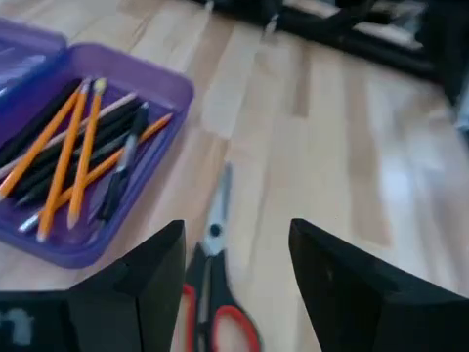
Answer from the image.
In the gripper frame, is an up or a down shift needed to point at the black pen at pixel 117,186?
down
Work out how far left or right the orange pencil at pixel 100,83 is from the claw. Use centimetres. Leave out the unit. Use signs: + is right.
-13.0
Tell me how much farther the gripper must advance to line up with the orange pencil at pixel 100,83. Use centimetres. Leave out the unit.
25.2
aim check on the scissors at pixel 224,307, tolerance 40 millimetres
No.
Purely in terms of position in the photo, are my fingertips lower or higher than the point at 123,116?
Lower.
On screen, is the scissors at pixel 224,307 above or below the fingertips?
Below.
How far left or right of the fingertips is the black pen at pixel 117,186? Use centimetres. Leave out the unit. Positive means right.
-8.9
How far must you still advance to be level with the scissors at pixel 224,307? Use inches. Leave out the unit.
3.2
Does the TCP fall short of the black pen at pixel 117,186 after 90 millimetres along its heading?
Yes.
